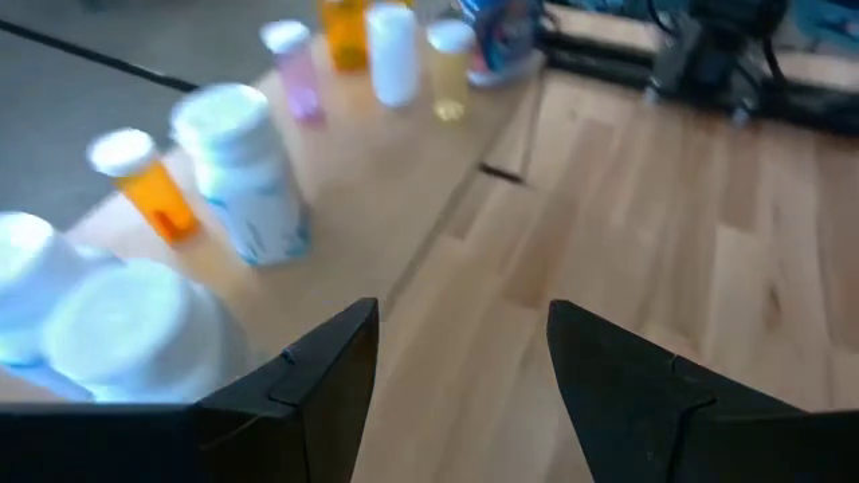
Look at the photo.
**Question:** Relative to the big white bottle at pixel <224, 132>, does the pink vial at pixel <285, 34> belong to the background or the foreground of the shot?
[a] the foreground [b] the background
**Answer:** b

**Question:** If a spotlight sweeping sideways lit the pink vial at pixel <285, 34> first and then the orange vial at pixel <124, 152>, which way was it moving, left or right?
[a] right [b] left
**Answer:** b

**Question:** If the orange vial at pixel <124, 152> were turned to face toward the pink vial at pixel <285, 34>, which way would it face in the image, right or left?
[a] right [b] left
**Answer:** a

**Question:** Where would you grab the big white bottle at pixel <224, 132>, its left or right side, to pull it in toward the middle of the image?
[a] right [b] left
**Answer:** a

**Question:** With y measured downward from the top of the image, whose center has the lower y number, the pink vial at pixel <285, 34> or the orange vial at pixel <124, 152>?
[a] the pink vial [b] the orange vial
**Answer:** a

